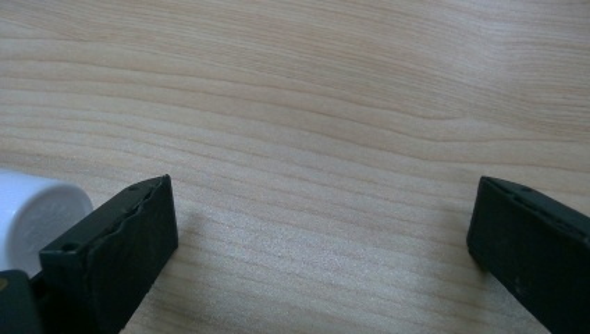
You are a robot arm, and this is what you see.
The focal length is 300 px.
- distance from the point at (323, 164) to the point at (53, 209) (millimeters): 85
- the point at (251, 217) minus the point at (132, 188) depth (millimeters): 32
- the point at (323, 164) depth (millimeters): 115
